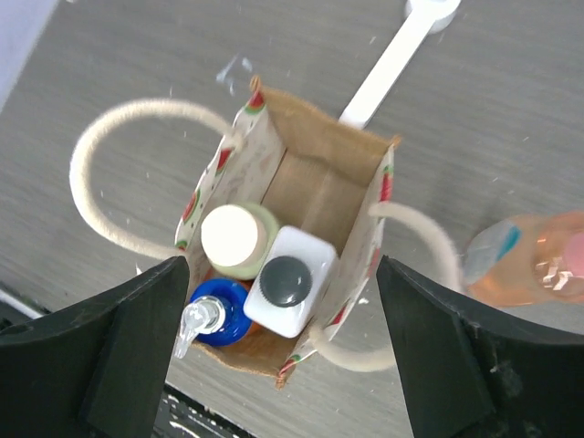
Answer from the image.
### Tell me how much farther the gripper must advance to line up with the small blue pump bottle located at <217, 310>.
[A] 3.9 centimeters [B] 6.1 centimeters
A

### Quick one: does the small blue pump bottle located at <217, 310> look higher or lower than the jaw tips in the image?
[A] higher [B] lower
B

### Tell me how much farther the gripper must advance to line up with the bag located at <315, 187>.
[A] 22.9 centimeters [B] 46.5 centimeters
A

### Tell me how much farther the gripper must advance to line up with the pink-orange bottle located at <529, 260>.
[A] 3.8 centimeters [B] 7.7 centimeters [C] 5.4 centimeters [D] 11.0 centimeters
C

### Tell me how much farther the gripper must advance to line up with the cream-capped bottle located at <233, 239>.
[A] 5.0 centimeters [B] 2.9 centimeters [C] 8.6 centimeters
C

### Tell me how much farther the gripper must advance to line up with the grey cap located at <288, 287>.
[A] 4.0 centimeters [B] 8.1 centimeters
A

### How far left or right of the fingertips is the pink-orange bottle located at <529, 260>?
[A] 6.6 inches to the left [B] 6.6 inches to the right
B

